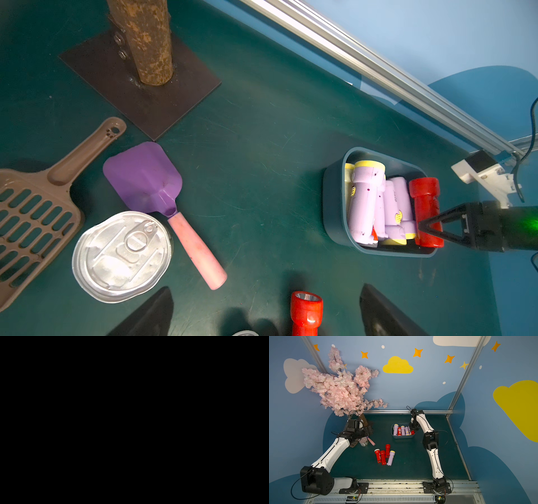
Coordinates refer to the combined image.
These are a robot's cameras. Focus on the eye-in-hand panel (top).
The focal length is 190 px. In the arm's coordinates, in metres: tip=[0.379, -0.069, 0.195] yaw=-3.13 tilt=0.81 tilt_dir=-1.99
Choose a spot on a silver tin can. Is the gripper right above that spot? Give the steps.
Silver tin can: at (122, 255)
Where the gripper would land: (212, 249)
Offset right in the image ≈ -0.091 m
Offset up in the image ≈ 0.004 m
Image right, in the arm's axes = (cos(yaw), sin(yaw)) = (cos(-3.13), sin(-3.13)) = (-1.000, -0.012)
Image up, in the arm's axes = (-sin(yaw), cos(yaw)) = (0.012, -1.000)
Move = offset right * image right + offset up * image up = -0.091 * (-1.000, -0.012) + 0.004 * (0.012, -1.000) = (0.091, -0.003) m
Target = tip + move = (0.379, -0.069) + (0.091, -0.003) = (0.470, -0.072) m
Length of the move = sqrt(0.091^2 + (-0.003)^2) = 0.091 m
Lined up (within 0.02 m)? 0.091 >= 0.02, so no
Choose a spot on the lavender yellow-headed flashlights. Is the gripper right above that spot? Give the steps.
Lavender yellow-headed flashlights: at (363, 200)
Where the gripper would land: (212, 249)
Offset right in the image ≈ 0.214 m
Offset up in the image ≈ 0.065 m
Image right, in the arm's axes = (cos(yaw), sin(yaw)) = (cos(-3.13), sin(-3.13)) = (-1.000, -0.012)
Image up, in the arm's axes = (-sin(yaw), cos(yaw)) = (0.012, -1.000)
Move = offset right * image right + offset up * image up = 0.214 * (-1.000, -0.012) + 0.065 * (0.012, -1.000) = (-0.213, -0.068) m
Target = tip + move = (0.379, -0.069) + (-0.213, -0.068) = (0.166, -0.137) m
Length of the move = sqrt((-0.213)^2 + (-0.068)^2) = 0.224 m
Lined up (within 0.02 m)? 0.224 >= 0.02, so no
